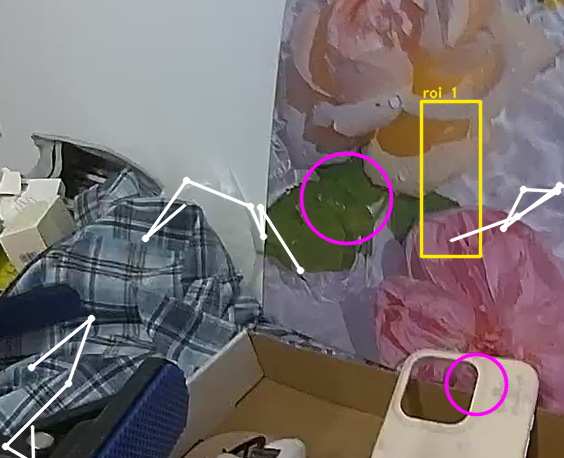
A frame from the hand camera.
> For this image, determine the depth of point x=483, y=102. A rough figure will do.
roughly 29 cm
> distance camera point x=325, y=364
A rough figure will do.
roughly 31 cm
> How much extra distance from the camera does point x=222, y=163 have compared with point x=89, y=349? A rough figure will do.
roughly 14 cm
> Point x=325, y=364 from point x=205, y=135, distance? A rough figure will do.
roughly 32 cm
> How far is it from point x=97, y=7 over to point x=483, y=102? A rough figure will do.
roughly 52 cm
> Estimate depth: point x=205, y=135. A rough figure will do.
roughly 56 cm
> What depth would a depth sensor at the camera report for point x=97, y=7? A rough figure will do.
roughly 61 cm
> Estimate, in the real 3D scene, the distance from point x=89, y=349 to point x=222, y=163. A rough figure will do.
roughly 24 cm
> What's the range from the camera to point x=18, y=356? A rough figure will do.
roughly 42 cm
